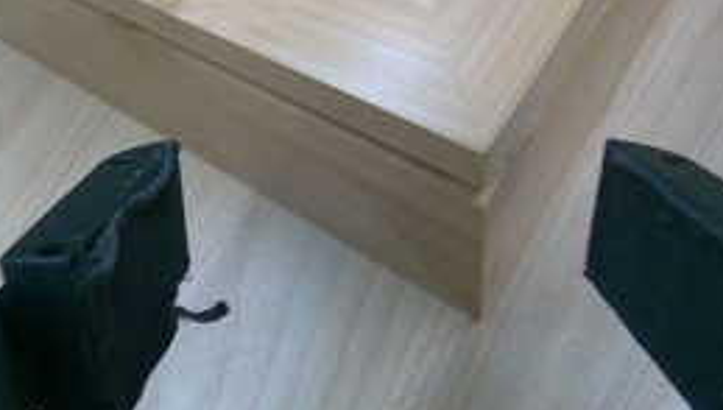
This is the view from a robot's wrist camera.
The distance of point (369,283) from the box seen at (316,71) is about 8.6 cm.
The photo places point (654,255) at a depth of 7.5 cm.
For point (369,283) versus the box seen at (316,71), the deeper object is point (369,283).
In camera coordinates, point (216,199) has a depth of 19.1 cm.
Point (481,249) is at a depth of 11.3 cm.
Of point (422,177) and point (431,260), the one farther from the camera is point (431,260).
